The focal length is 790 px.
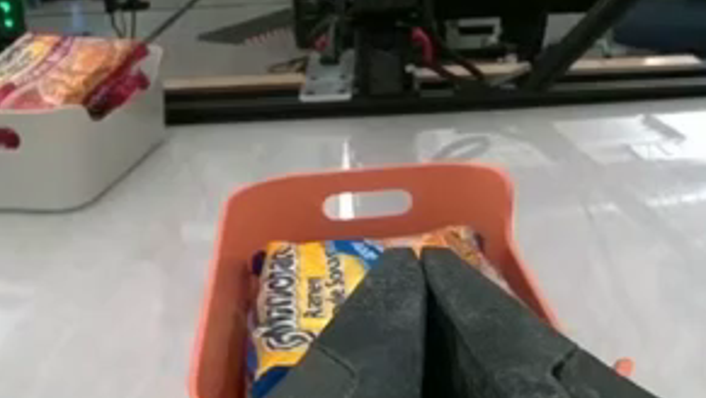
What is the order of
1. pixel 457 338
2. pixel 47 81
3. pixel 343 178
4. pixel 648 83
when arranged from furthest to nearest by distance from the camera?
pixel 648 83
pixel 47 81
pixel 343 178
pixel 457 338

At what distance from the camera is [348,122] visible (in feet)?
2.426

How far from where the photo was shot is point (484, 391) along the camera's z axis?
0.234 ft

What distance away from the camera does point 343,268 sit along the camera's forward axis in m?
0.348

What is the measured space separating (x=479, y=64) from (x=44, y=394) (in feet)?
1.921

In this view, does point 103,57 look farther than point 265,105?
No

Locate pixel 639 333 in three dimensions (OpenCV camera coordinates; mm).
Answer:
(145, 68, 401)

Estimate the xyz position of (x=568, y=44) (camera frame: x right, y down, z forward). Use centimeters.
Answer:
(20.6, -14.8, 74.6)

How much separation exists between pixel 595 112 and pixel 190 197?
37.3 centimetres

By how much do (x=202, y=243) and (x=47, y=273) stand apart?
9.9cm

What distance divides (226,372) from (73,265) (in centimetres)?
25.2

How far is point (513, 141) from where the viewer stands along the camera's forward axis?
663 mm

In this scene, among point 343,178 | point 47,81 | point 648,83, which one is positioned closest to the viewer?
point 343,178

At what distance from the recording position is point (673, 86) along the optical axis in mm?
742

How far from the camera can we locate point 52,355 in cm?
41.6

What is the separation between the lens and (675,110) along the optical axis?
2.323 ft

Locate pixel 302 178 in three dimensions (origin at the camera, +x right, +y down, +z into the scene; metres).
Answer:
(-0.027, -0.011, 0.415)

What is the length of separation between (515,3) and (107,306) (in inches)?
29.61

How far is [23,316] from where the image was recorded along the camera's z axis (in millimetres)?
454

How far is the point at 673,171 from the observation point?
58.6 cm

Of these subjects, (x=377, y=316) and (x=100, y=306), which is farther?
(x=100, y=306)

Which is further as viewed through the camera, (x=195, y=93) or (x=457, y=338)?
(x=195, y=93)

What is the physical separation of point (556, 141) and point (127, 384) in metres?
0.412
